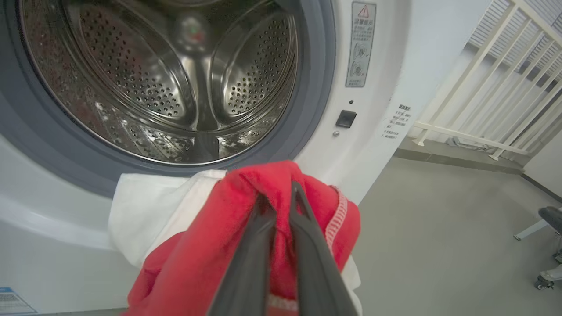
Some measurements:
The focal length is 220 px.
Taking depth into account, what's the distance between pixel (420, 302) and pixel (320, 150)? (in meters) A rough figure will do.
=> Somewhere around 0.74 meters.
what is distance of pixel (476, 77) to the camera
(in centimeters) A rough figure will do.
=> Estimated at 132 centimeters.
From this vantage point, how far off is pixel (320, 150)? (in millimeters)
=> Roughly 295 millimeters.
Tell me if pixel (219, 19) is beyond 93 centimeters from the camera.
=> Nope
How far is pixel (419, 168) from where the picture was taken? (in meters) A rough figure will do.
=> Its depth is about 1.50 meters.
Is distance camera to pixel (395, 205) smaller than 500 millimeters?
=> Nope
